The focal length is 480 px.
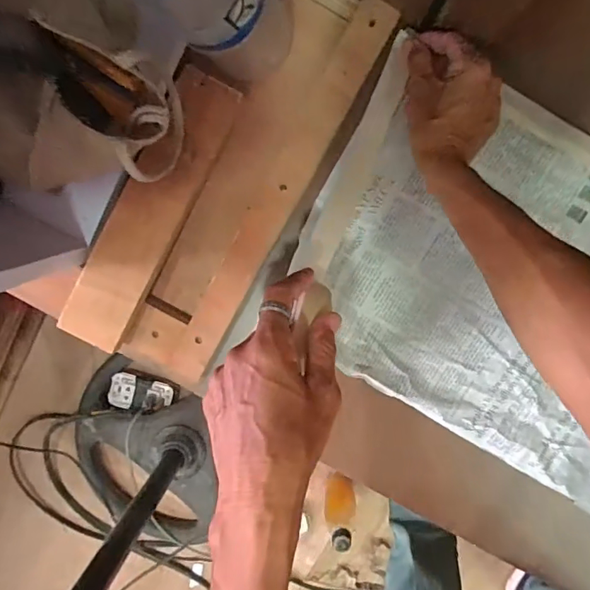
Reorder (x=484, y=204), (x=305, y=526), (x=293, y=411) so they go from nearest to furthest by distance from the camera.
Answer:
(x=293, y=411)
(x=484, y=204)
(x=305, y=526)

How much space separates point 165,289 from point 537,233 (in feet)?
1.17

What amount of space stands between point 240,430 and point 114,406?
71.8 centimetres

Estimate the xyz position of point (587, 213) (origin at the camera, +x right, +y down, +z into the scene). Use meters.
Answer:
(0.285, -0.079, 0.451)

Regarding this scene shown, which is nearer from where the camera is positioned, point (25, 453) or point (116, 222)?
point (116, 222)

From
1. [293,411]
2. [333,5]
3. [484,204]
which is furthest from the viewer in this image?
[333,5]

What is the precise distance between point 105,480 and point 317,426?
853mm

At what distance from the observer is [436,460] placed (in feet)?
1.71

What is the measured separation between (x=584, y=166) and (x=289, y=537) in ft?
1.39

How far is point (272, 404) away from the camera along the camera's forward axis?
0.27 m

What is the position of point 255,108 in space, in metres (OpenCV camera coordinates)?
(-0.037, -0.177, 0.452)

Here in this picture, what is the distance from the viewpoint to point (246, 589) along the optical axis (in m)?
0.24

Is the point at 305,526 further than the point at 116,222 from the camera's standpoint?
Yes

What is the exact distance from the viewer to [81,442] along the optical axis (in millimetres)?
951

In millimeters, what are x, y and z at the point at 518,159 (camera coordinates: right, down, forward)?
(216, -131, 449)

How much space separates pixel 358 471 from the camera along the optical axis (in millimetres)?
507

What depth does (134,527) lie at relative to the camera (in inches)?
24.75

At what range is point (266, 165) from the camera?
1.516 ft

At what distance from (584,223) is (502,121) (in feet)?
0.42

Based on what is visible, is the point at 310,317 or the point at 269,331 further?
the point at 310,317

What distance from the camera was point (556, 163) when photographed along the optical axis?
0.45 metres

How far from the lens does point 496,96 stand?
0.38 meters

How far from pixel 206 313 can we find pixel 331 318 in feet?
0.63
